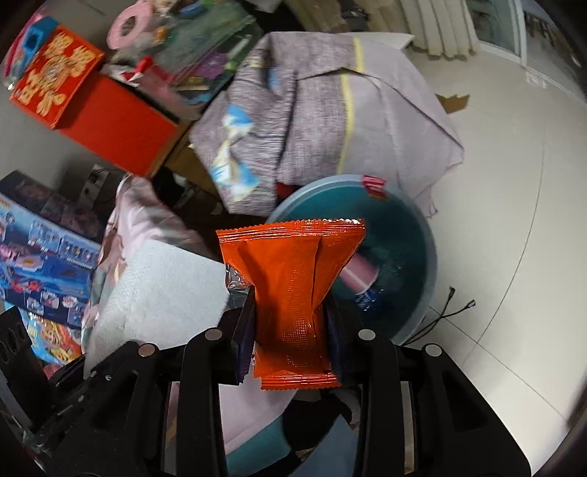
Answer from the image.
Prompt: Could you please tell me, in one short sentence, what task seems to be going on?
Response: The gripper seems to be moving a wrapper over a round basin, perhaps to drop it in or after lifting it out.

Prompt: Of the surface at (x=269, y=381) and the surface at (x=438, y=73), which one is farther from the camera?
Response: the surface at (x=438, y=73)

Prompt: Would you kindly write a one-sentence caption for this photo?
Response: A black gripper holds a shiny packet above a round, dark teal basin in a cluttered room.

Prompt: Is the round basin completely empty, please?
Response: No, there are items inside.

